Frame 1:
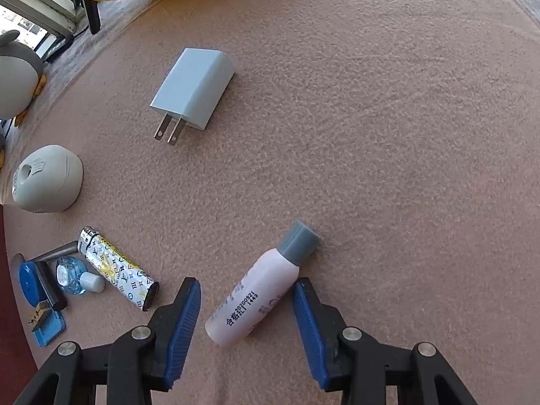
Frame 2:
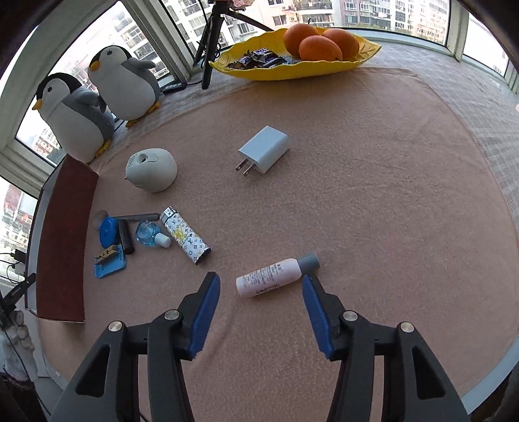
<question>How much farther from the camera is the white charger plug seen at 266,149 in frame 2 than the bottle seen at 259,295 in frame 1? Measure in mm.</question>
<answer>83</answer>
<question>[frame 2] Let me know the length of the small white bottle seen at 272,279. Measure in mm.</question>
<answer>70</answer>
